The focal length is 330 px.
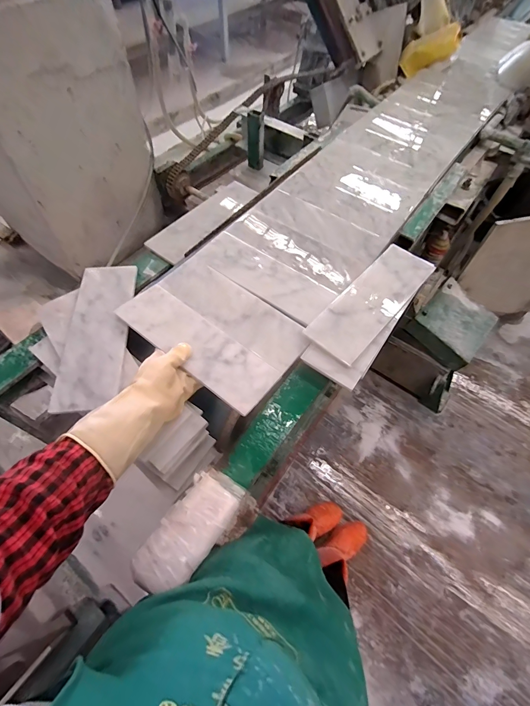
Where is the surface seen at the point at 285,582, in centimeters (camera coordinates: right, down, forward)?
(3.1, 35.1, 50.5)

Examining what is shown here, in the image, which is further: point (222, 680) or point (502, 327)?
point (502, 327)

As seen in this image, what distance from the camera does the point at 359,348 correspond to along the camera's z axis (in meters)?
0.55

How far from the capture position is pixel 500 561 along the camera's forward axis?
107.3 cm

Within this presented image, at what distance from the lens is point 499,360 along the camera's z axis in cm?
146.0

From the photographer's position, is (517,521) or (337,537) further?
(517,521)

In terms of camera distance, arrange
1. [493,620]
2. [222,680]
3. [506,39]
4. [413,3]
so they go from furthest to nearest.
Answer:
[506,39] > [413,3] > [493,620] > [222,680]

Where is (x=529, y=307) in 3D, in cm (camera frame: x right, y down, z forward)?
(121.0, -20.8, 151.1)

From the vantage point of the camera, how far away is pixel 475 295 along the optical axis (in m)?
1.29

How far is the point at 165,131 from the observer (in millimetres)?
2241

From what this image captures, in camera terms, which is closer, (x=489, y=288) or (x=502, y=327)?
(x=489, y=288)

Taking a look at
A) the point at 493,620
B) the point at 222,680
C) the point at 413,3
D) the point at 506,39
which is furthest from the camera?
the point at 506,39

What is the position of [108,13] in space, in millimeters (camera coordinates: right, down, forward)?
(-503, -1092, 1059)

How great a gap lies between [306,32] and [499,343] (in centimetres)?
212.8

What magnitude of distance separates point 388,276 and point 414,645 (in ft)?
3.48

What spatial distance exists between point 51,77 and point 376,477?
169.2 cm

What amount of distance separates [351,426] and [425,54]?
52.82 inches

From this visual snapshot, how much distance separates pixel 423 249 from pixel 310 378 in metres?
0.79

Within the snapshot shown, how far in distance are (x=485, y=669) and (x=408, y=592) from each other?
25.1cm

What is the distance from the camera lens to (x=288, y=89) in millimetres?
2221

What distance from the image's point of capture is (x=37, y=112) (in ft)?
3.44

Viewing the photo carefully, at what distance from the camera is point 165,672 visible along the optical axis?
29.6cm

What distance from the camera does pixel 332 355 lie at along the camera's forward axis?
55.0 centimetres
